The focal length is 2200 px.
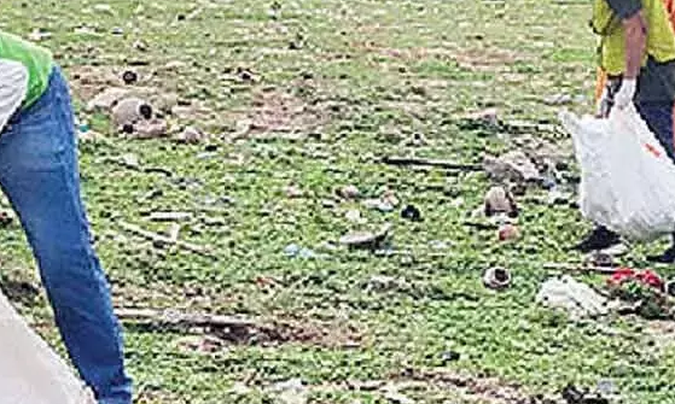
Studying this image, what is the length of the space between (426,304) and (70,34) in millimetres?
11882

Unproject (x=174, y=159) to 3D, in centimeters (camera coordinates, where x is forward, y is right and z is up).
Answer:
(1241, -92, 24)

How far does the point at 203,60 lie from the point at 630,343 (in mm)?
10345

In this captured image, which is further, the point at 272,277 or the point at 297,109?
the point at 297,109

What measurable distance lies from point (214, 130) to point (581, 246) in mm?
4228

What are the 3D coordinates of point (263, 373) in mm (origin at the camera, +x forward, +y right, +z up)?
(7296, -243, -566)

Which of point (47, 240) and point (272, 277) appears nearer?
point (47, 240)

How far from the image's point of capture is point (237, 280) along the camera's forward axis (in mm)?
9087

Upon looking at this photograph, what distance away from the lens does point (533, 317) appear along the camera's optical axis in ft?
27.8

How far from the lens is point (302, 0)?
2675cm

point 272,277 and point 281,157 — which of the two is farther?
point 281,157

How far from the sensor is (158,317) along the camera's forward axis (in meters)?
8.04

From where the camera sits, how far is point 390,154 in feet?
42.3

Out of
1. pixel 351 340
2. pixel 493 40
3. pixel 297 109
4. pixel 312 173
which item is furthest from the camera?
pixel 493 40

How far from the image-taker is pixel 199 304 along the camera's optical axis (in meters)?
8.56

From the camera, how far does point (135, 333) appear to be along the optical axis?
783cm

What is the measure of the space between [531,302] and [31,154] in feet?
10.4

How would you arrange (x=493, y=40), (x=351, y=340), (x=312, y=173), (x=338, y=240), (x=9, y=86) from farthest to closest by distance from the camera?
(x=493, y=40) > (x=312, y=173) > (x=338, y=240) > (x=351, y=340) > (x=9, y=86)

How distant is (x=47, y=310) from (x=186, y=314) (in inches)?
20.2

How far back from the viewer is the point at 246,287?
29.3 feet

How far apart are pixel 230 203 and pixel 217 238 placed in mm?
985

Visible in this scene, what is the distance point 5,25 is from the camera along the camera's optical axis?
20.7 metres

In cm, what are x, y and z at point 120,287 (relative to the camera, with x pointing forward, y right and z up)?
(877, -86, -34)
